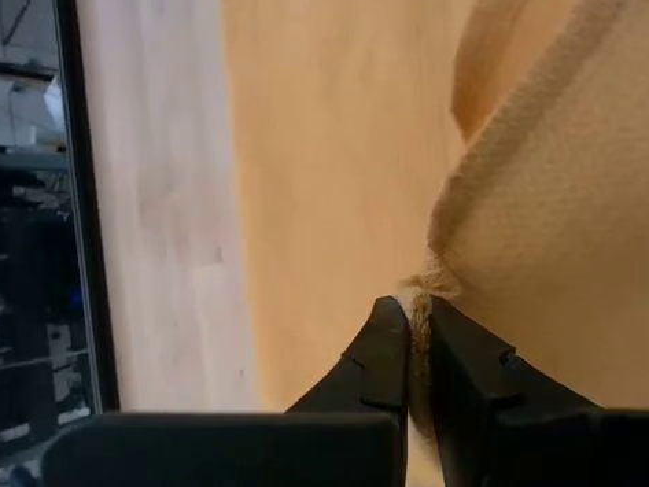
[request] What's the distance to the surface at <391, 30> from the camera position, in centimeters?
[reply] 21.5 cm.
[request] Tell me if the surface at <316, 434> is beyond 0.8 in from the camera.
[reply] Yes.
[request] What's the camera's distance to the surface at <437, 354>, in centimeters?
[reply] 8.3 cm.
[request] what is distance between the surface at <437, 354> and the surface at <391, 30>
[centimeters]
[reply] 18.2 cm.
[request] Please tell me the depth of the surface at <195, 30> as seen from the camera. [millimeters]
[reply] 352 mm.
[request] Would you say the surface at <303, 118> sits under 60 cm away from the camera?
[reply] Yes.
